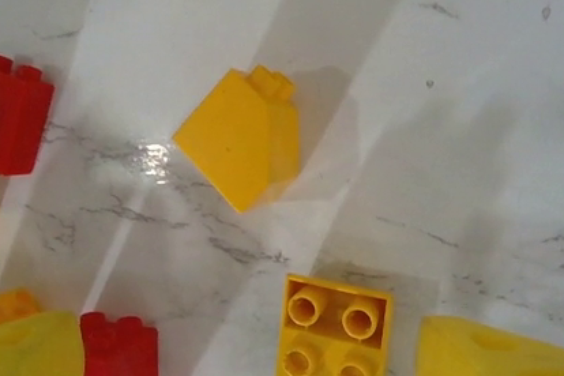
Operator: Moving leftward in the image from the yellow sloped brick at [240, 134], is the gripper heading toward or away from the long yellow brick at [329, 364]?
Robot: away from
Operator: If the long yellow brick at [329, 364] were moved halfway toward the yellow sloped brick at [240, 134], would it then be left of the yellow sloped brick at [240, 134] in the camera's view?
Robot: no
Operator: Which of the long yellow brick at [329, 364] or the yellow sloped brick at [240, 134] leaves more empty space between itself and the bottom of the image?
Robot: the yellow sloped brick
Operator: If the photo is cropped starting at the upper edge, would the long yellow brick at [329, 364] be removed before the yellow sloped brick at [240, 134]?
Robot: no
